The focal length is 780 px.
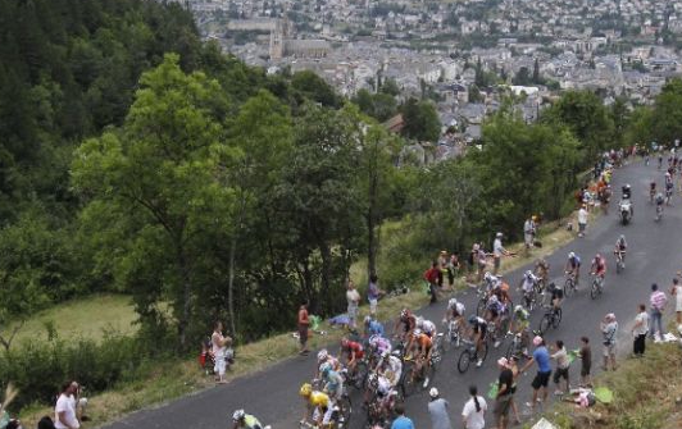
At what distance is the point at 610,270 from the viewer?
92.4 ft

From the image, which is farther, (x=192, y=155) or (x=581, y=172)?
(x=581, y=172)

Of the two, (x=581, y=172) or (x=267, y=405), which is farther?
(x=581, y=172)

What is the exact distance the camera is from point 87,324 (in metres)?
39.3

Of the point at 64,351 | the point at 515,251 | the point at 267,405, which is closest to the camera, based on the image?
the point at 267,405

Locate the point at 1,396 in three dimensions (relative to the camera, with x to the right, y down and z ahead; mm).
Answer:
(-8306, 4461, 18917)

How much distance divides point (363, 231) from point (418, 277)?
13.5 ft

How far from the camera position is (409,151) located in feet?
109

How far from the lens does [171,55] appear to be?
22.3m

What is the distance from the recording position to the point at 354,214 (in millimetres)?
25320

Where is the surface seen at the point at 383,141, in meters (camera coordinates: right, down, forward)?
(1.49, -2.55, 27.45)

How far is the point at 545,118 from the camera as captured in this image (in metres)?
50.6

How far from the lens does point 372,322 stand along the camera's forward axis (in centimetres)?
1756

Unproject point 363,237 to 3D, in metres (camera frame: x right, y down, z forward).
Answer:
(0.79, 0.81, 27.78)

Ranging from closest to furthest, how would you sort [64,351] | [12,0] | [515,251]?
[64,351] < [515,251] < [12,0]

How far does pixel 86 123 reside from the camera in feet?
213

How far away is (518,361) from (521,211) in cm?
2172

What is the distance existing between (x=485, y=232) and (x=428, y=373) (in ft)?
68.9

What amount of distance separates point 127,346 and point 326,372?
34.5 feet

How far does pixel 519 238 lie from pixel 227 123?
1877 cm

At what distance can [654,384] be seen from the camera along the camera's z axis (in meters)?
19.0

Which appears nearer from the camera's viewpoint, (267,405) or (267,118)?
(267,405)

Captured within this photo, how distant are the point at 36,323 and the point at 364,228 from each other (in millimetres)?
20750
